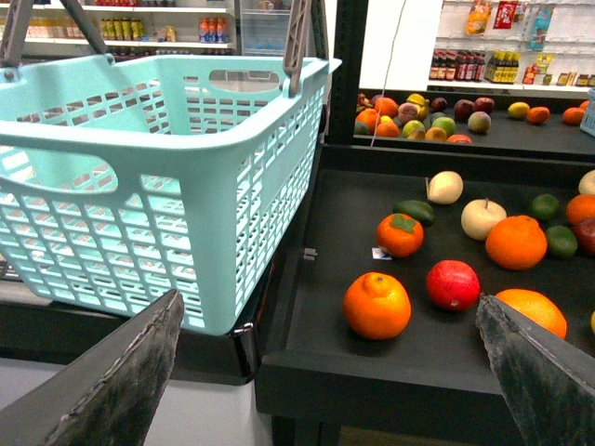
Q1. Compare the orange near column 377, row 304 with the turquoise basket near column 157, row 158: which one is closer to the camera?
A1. the turquoise basket

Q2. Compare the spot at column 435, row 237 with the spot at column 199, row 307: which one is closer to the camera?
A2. the spot at column 199, row 307

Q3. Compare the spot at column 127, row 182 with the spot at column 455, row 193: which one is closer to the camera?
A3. the spot at column 127, row 182

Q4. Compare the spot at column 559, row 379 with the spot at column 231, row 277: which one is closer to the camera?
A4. the spot at column 559, row 379

